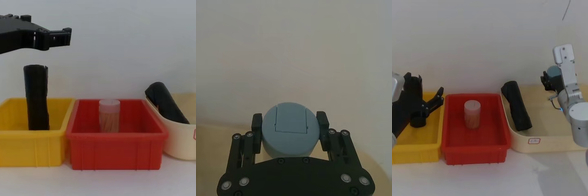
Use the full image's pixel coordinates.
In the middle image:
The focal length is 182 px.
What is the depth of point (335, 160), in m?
0.129
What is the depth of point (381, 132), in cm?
26.9
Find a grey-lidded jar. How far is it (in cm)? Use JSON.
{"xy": [290, 129], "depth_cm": 14.9}
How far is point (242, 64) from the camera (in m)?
0.198
